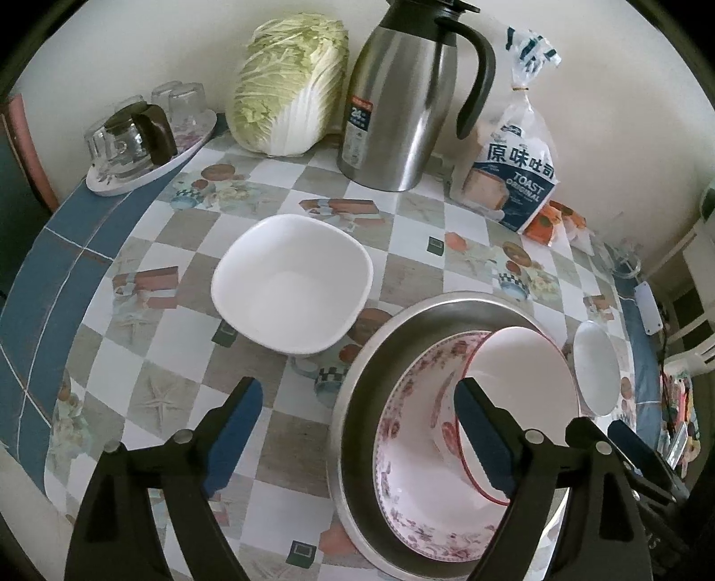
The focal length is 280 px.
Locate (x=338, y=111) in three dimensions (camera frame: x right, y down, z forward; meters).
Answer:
(-0.024, -0.270, 0.309)

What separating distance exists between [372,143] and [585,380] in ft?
1.270

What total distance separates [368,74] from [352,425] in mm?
332

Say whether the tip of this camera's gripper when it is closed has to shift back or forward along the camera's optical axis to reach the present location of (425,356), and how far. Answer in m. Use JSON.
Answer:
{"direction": "forward", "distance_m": 0.049}

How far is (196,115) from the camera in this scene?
33.2 cm

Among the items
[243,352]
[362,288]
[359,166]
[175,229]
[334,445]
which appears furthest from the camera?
[359,166]

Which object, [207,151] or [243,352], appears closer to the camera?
[243,352]

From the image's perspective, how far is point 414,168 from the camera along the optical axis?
0.326m

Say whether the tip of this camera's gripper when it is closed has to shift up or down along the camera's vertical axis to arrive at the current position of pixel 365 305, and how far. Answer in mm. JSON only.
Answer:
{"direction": "up", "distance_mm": 36}

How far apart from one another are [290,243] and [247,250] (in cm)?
3.9

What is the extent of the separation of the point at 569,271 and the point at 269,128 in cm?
49.2

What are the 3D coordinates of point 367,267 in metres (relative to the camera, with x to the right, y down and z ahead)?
(0.008, -0.030, 0.204)

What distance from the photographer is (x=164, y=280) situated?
9.17 inches

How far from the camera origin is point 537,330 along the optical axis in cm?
20.8

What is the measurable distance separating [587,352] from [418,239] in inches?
10.23

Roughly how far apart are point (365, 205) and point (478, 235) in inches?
6.16

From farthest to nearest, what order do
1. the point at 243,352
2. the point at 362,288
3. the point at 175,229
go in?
the point at 175,229
the point at 243,352
the point at 362,288

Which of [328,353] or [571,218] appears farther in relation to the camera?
[571,218]

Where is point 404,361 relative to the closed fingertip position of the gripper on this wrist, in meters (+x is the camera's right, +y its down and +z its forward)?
(0.032, 0.001, 0.046)

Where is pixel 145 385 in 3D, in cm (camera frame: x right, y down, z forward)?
(-19.0, 7.0, 18.6)

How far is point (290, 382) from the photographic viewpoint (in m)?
0.217

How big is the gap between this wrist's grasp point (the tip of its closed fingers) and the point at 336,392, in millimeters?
97

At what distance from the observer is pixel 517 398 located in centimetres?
17.9

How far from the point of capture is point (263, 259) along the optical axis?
22.8 cm

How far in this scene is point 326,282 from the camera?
0.247 m

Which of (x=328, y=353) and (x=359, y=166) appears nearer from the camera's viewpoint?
(x=328, y=353)

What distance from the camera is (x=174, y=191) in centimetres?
28.6
